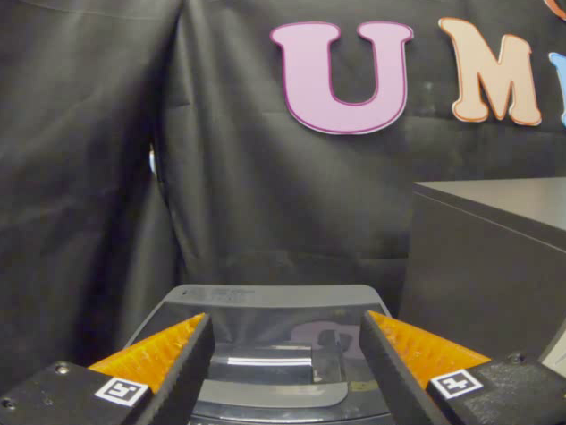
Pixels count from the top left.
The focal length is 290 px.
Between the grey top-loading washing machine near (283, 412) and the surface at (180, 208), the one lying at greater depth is the surface at (180, 208).
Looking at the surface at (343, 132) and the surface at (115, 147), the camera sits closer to the surface at (115, 147).
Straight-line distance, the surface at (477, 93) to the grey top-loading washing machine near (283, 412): 0.71 m.
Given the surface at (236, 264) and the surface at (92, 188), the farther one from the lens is the surface at (236, 264).
